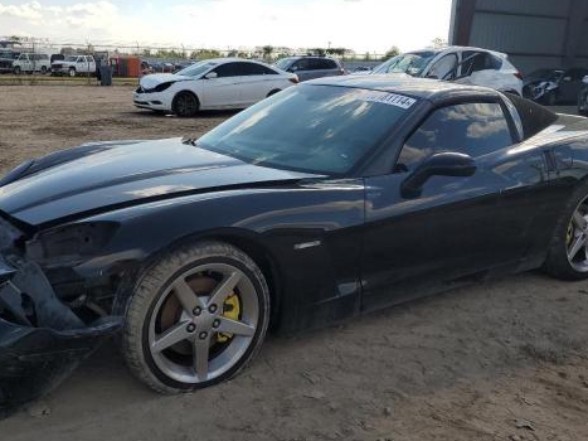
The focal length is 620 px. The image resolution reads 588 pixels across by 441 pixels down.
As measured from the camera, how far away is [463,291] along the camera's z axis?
419 centimetres

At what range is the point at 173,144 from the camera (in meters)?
3.91

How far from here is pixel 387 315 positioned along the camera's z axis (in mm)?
3742

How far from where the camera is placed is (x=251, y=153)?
3.56 m

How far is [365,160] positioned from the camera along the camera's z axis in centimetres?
331

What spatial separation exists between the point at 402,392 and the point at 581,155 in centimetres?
228

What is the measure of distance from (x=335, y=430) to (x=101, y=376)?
1.12 metres

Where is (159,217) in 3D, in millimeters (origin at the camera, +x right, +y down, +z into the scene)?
(-572, -14, 2607)

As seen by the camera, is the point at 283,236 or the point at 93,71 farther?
the point at 93,71

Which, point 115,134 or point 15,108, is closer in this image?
point 115,134

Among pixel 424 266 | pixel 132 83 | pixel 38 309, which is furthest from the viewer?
pixel 132 83

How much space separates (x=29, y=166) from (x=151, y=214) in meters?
1.37

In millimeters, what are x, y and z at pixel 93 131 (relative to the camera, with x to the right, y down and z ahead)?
(-3598, -1597, 10990)

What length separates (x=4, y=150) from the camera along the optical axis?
338 inches

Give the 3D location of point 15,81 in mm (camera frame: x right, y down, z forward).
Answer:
(-12177, -6096, 26565)

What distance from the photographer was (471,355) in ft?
11.0

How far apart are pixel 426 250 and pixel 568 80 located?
19619 mm

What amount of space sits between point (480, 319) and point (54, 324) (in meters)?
2.49

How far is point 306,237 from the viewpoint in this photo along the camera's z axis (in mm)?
2971

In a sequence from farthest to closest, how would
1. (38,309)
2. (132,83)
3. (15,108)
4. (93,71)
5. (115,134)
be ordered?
(93,71) > (132,83) > (15,108) > (115,134) > (38,309)

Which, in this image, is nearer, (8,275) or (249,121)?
(8,275)

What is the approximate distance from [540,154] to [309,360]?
2054 millimetres

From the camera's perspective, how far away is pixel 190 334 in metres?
2.73
